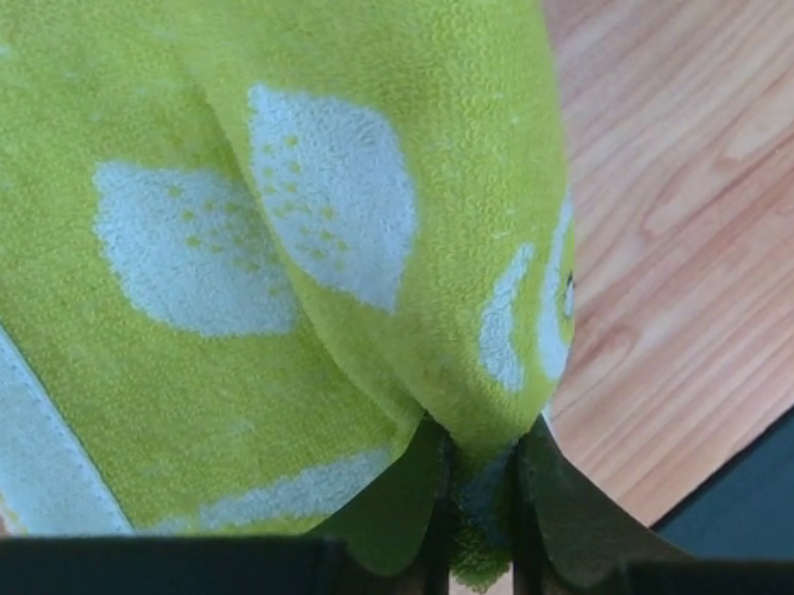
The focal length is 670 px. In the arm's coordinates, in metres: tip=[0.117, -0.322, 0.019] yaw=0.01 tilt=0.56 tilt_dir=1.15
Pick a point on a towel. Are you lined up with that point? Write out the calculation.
Towel: at (254, 225)
Where the gripper would land: (472, 399)
Error right in the picture ≈ -0.044 m
Error up in the picture ≈ 0.047 m
Picture right, in the arm's axes = (cos(yaw), sin(yaw)) = (cos(0.01), sin(0.01)) = (1.000, 0.010)
Picture up, in the arm's axes = (-sin(yaw), cos(yaw)) = (-0.010, 1.000)
Move = error right × picture right + error up × picture up = -0.044 × (1.000, 0.010) + 0.047 × (-0.010, 1.000) = (-0.044, 0.047) m
Goal = tip + move = (0.117, -0.322) + (-0.044, 0.047) = (0.073, -0.275) m
Length of the move = √((-0.044)² + 0.047²) = 0.064 m
Lined up (within 0.02 m)? 0.064 ≥ 0.02, so no
